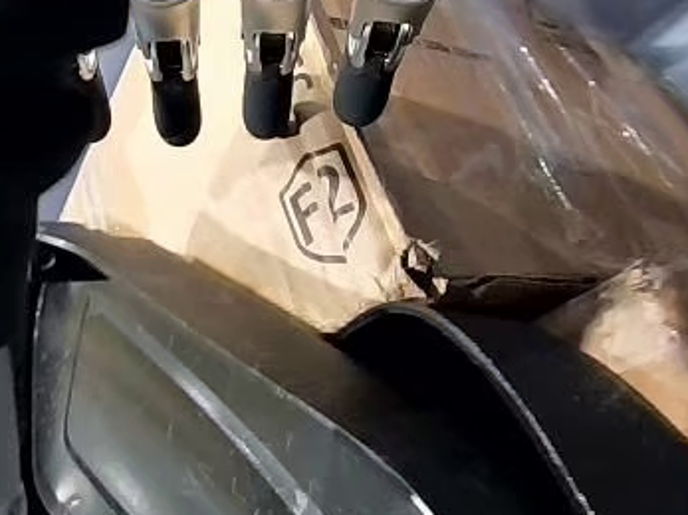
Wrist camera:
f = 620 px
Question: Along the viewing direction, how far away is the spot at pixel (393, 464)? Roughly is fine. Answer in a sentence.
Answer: It's roughly 108 millimetres from the lens.

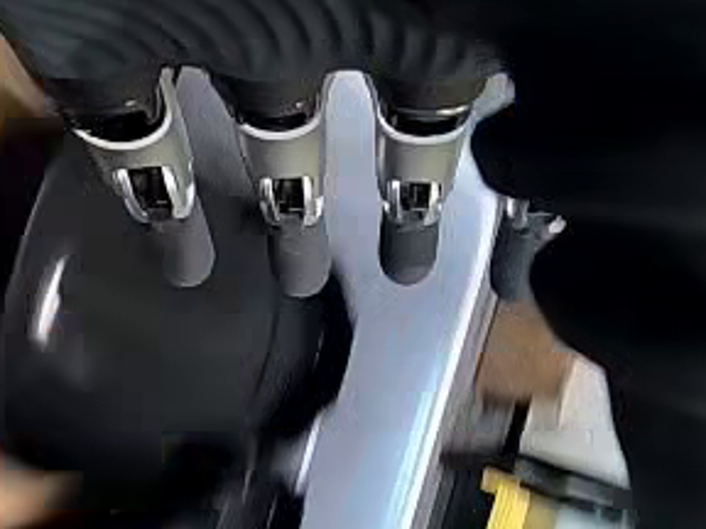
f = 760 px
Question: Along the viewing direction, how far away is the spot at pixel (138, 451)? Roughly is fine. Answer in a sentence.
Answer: It's roughly 378 millimetres from the lens.

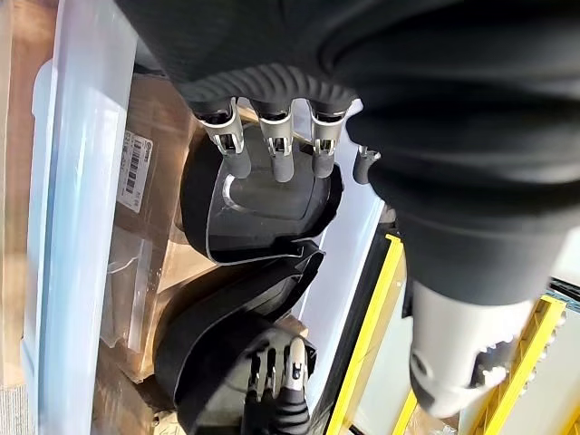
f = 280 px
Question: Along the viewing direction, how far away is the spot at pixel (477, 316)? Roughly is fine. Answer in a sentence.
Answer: It's roughly 60 millimetres from the lens.

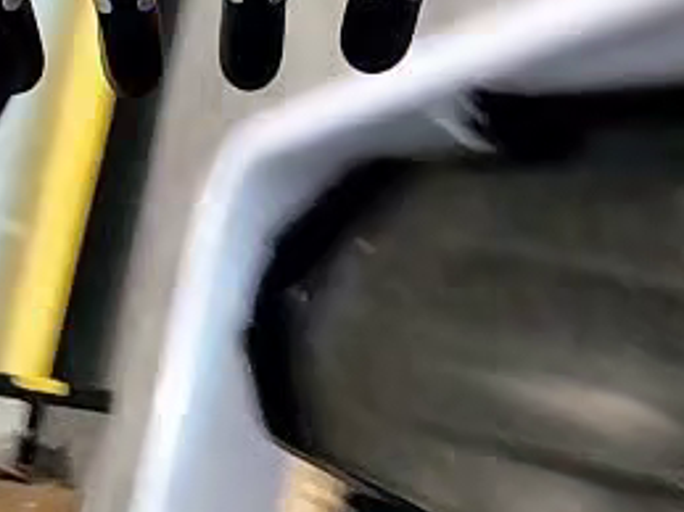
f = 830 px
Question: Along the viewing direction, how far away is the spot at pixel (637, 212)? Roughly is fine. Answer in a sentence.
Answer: It's roughly 294 millimetres from the lens.

